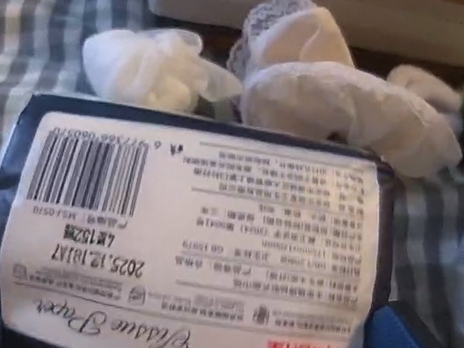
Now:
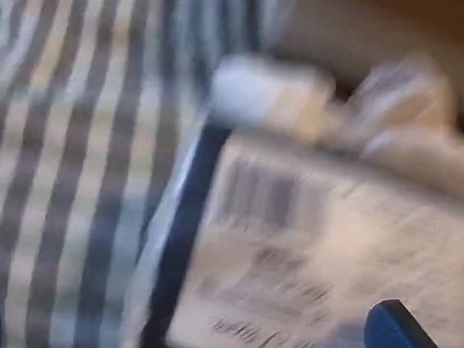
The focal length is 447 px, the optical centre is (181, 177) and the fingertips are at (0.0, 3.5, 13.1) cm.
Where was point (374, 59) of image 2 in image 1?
[255, 3]
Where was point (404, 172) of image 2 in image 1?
[287, 113]
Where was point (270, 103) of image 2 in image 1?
[122, 67]
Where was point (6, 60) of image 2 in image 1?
out of view
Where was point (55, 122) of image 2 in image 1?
out of view
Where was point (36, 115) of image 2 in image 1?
out of view
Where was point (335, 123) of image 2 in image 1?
[210, 77]
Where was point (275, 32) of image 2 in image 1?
out of view
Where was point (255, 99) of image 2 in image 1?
[110, 66]
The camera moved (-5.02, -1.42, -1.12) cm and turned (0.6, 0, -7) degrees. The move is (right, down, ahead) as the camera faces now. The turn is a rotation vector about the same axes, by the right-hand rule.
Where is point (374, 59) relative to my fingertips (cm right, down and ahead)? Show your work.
In image 1: (255, 3)
Lens distortion: too large to triangulate
Depth by eye ≈ 20.6 cm
Right of the camera ≈ 9.8 cm
Down from the camera ≈ -6.0 cm
From the fingertips = (right, down, depth) - fingertips = (9.8, -6.0, 20.6) - (0.0, 3.5, 13.1) = (9.8, -9.5, 7.5) cm
Between the fingers? no
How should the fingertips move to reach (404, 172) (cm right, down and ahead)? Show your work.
In image 1: (287, 113)
Lens distortion: too large to triangulate
Depth by eye ≈ 16.5 cm
Right of the camera ≈ 9.0 cm
Down from the camera ≈ -0.2 cm
From the fingertips = (right, down, depth) - fingertips = (9.0, -0.2, 16.5) - (0.0, 3.5, 13.1) = (9.0, -3.7, 3.4) cm
Between the fingers? no
